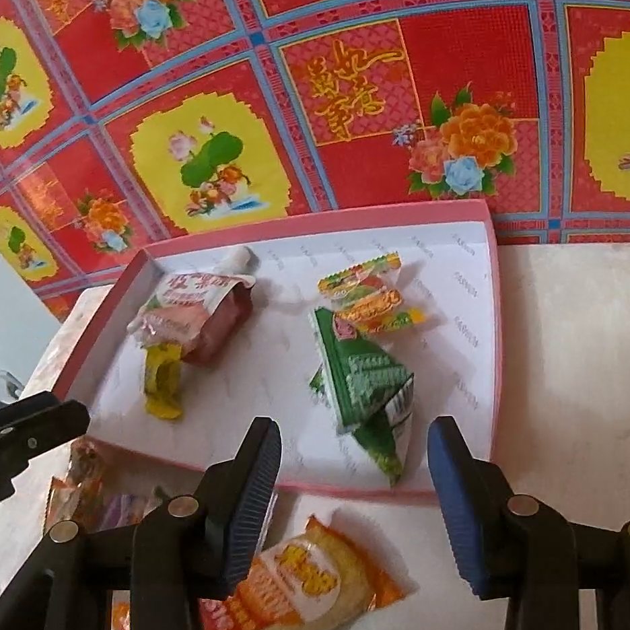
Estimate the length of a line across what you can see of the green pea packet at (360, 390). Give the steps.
True span ≈ 3.3 cm
Edge pixels: (334, 417), (394, 358)
Span in pixels = √((394 - 334)² + (417 - 358)²) = 84 px
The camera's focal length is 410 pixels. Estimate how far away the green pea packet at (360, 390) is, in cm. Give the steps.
Depth = focal length · true span / span in pixels = 410 · 3.3 / 84 = 16.1 cm
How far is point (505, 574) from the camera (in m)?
0.06
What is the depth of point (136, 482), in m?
0.21
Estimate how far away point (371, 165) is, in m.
0.24
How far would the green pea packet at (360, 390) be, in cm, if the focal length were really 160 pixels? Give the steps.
Depth = focal length · true span / span in pixels = 160 · 3.3 / 84 = 6.3 cm
